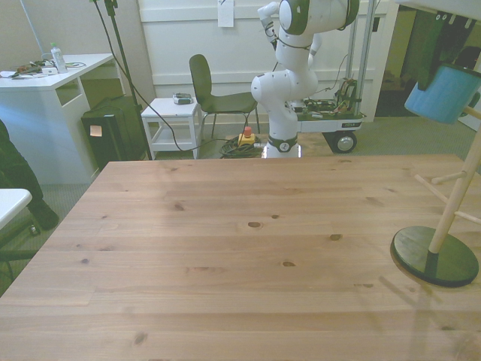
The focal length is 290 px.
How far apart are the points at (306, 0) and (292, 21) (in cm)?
5.4
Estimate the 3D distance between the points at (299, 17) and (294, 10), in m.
0.019
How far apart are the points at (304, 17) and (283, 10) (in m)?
0.059
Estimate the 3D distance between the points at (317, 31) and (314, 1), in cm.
8.0
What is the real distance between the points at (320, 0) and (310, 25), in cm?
5.8
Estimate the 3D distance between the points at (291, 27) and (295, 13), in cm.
3.4
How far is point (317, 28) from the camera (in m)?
0.775
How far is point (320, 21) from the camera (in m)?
0.757
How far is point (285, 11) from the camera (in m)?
0.747
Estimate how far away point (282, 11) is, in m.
0.760
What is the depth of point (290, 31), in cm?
77.6
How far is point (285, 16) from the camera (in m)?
0.754
